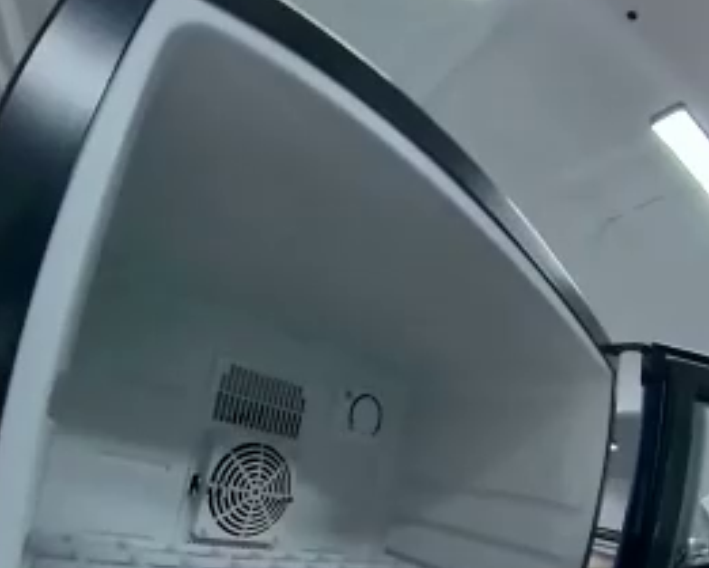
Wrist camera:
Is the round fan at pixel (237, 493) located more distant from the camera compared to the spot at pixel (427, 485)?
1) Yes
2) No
2

